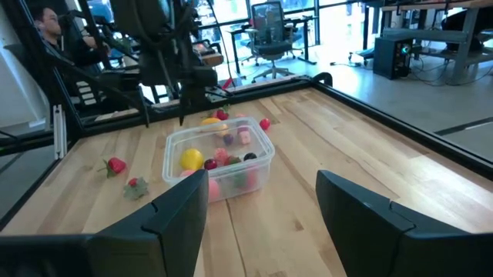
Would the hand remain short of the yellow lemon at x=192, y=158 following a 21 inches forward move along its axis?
nope
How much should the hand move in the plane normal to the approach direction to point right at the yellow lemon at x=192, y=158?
Move 4.1 inches left and 5.1 inches down.
